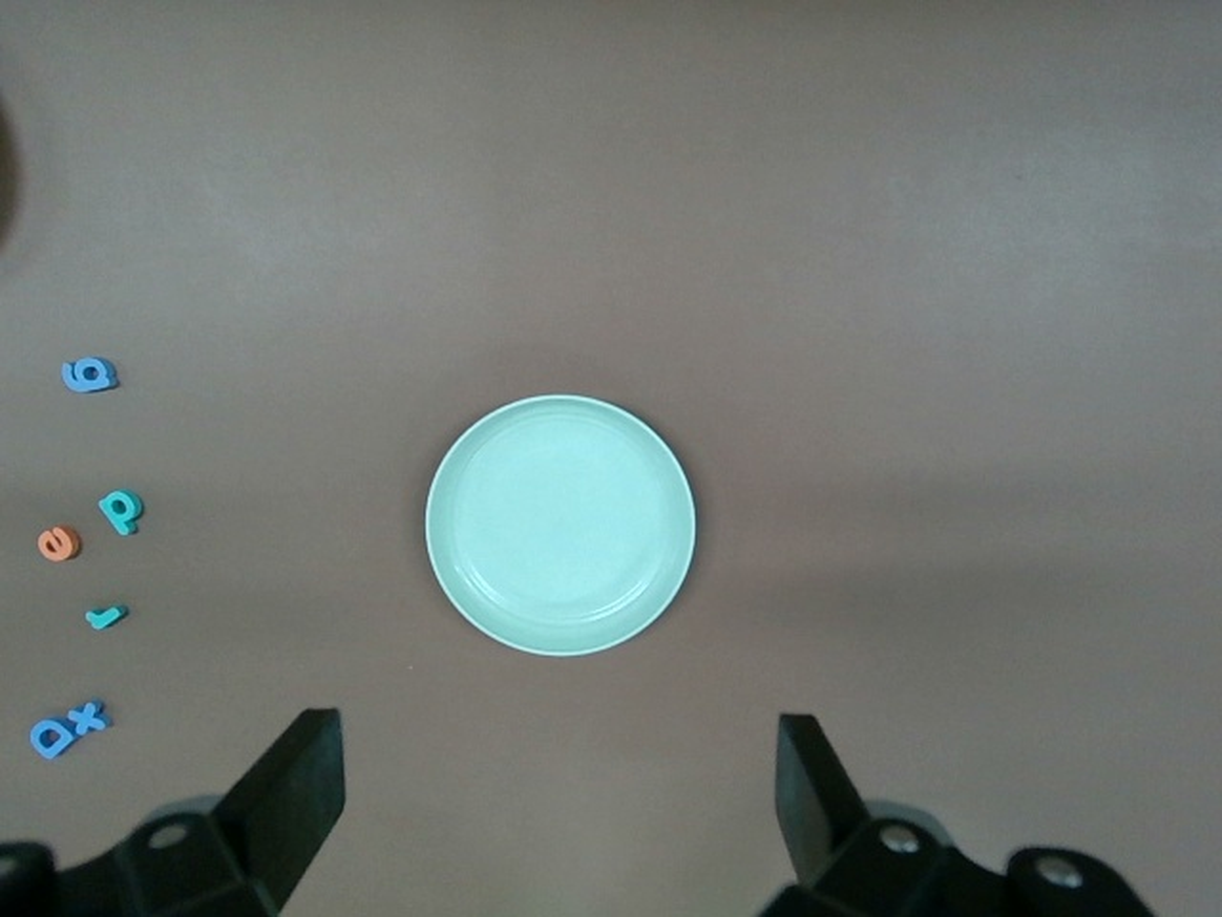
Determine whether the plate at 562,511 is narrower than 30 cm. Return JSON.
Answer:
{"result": true}
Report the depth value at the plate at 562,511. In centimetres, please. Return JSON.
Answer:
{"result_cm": 56.2}
